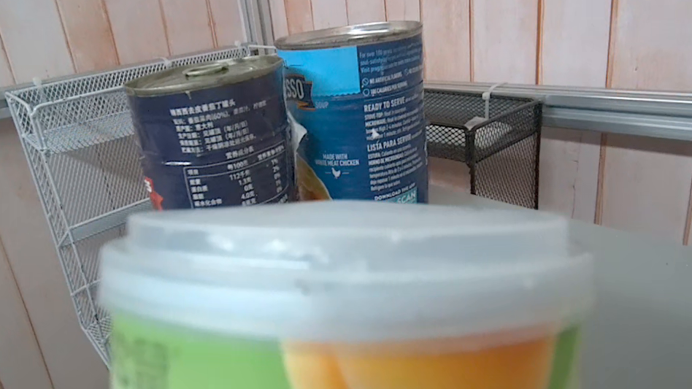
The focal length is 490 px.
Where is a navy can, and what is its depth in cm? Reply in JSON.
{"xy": [208, 111], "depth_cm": 19.8}
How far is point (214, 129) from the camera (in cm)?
20.1
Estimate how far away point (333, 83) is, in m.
0.25
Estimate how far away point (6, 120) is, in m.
0.56
